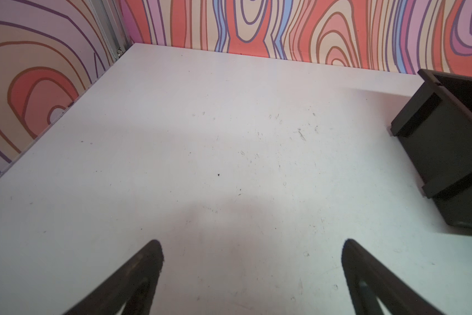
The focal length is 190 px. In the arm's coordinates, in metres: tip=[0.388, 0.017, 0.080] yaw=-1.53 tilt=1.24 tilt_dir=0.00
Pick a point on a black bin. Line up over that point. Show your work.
Black bin: at (444, 143)
Spot straight below the gripper: (240, 283)
Gap right in the picture ≈ 0.212 m
Gap up in the picture ≈ 0.108 m
Picture right, in the arm's axes = (cos(yaw), sin(yaw)) = (cos(-1.53), sin(-1.53)) = (0.041, -0.999)
Picture up, in the arm's axes = (-sin(yaw), cos(yaw)) = (0.999, 0.041)
Move = gap right × picture right + gap up × picture up = 0.212 × (0.041, -0.999) + 0.108 × (0.999, 0.041) = (0.117, -0.207) m
Goal = tip + move = (0.388, 0.017) + (0.117, -0.207) = (0.505, -0.190) m
Distance to move = √(0.117² + (-0.207)²) = 0.238 m
Lined up before the move (within 0.02 m)? 0.238 ≥ 0.02, so no
